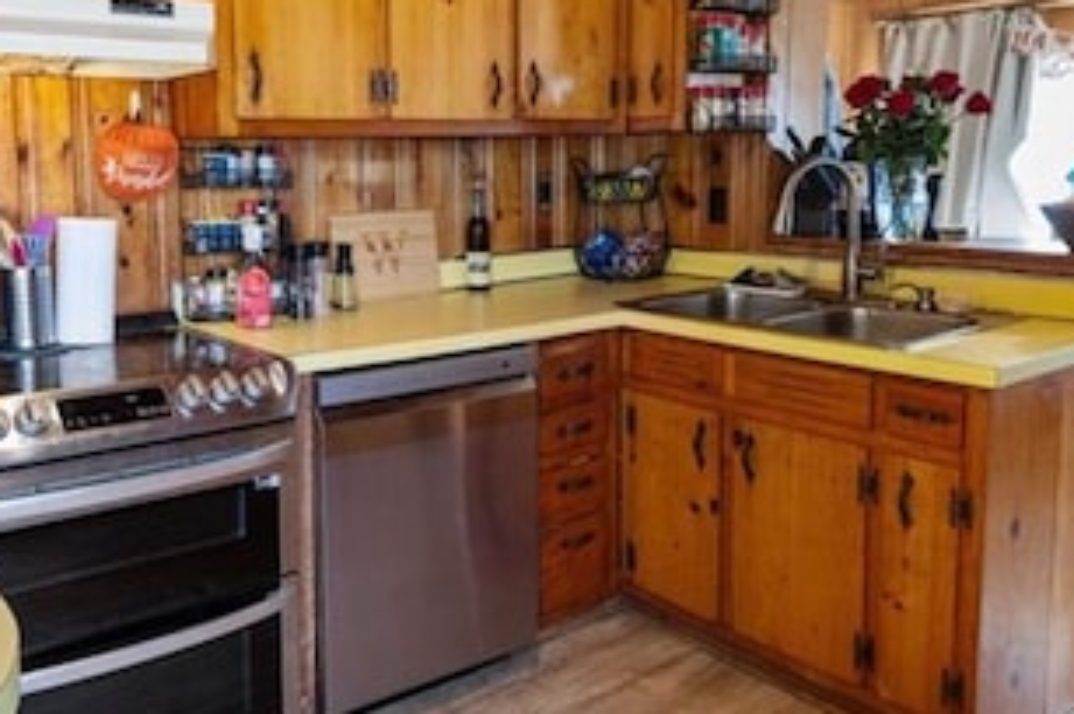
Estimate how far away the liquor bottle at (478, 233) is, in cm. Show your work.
Endpoints: (476, 178), (480, 290)
Real size ≈ 37.5 cm
Size in the image = √((480 - 476)² + (290 - 178)²) = 112 px
Focal length ≈ 1000 px
Distance = focal length · real size / size in the image = 1000 · 37.5 / 112 = 334.8 cm
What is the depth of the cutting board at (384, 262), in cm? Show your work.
Endpoints: (332, 251), (439, 251)
Real size ≈ 33.6 cm
Size in the image = 439 - 332 = 107 px
Distance = focal length · real size / size in the image = 1000 · 33.6 / 107 = 314.0 cm
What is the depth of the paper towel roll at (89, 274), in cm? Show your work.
Endpoints: (86, 216), (86, 347)
Real size ≈ 32.3 cm
Size in the image = 347 - 216 = 131 px
Distance = focal length · real size / size in the image = 1000 · 32.3 / 131 = 246.6 cm
